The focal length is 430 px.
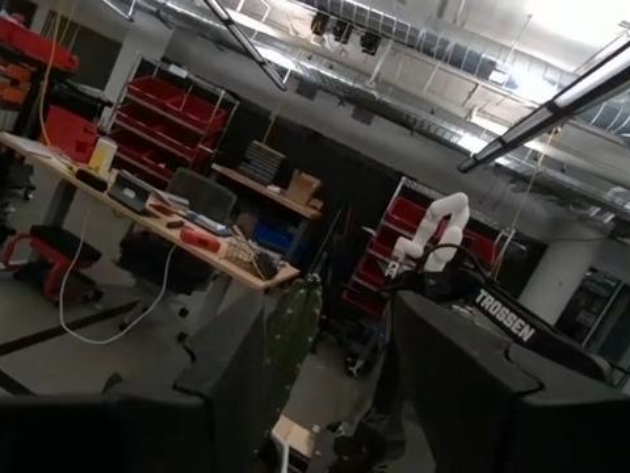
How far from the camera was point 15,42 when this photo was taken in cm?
238.2

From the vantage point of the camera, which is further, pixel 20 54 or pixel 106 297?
pixel 106 297

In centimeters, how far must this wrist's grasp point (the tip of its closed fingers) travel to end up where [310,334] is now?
41.3

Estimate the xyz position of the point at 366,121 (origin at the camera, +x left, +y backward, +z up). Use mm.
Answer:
(-617, -5172, 1383)

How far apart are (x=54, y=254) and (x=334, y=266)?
2.932 meters

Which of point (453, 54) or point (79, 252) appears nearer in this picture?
point (79, 252)

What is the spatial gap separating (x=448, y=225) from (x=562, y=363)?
2.000m

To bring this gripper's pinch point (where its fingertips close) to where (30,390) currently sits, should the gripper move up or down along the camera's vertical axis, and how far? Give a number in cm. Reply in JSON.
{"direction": "down", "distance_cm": 67.1}

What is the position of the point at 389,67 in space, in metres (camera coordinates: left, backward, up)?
(-0.780, -4.560, 1.789)

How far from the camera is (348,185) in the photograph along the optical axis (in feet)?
16.654

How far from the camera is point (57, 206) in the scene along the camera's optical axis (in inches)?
108.29

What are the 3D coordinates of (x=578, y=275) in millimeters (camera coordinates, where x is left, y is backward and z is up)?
(-3026, -5021, -447)

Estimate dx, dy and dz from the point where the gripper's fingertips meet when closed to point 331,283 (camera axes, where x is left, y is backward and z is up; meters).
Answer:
(-0.173, -4.690, -0.504)

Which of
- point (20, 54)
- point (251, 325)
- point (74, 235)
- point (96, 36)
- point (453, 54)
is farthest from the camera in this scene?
point (96, 36)

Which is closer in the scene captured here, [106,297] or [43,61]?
[43,61]

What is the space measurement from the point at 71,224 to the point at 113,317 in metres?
0.797

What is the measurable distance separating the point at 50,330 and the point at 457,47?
12.191 ft

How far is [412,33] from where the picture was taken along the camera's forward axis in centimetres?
376.4

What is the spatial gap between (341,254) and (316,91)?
6.615ft

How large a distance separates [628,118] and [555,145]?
0.748 meters

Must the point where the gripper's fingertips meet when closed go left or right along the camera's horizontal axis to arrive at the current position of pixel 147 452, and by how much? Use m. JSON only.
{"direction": "left", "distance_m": 0.020}

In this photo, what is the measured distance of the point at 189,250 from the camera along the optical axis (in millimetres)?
2061

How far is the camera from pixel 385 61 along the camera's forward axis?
4.563m

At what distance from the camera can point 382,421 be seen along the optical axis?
68.5 centimetres

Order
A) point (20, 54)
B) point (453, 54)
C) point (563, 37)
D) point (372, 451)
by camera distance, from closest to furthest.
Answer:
point (372, 451) < point (20, 54) < point (563, 37) < point (453, 54)

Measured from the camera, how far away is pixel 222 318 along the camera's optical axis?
0.281ft

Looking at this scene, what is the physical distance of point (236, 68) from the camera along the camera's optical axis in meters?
5.230
